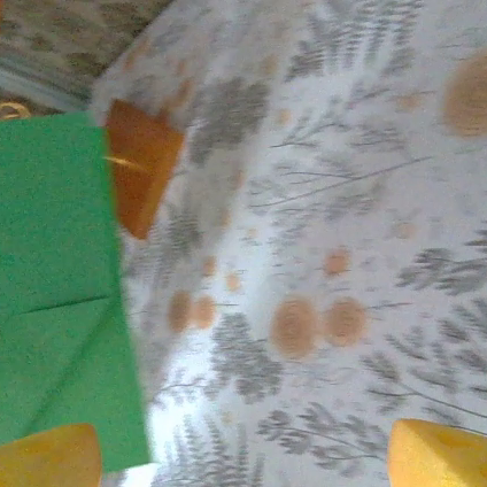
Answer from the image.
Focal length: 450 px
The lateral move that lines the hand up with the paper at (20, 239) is 0.111 m left.
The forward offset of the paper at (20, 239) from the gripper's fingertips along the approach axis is 0.144 m.
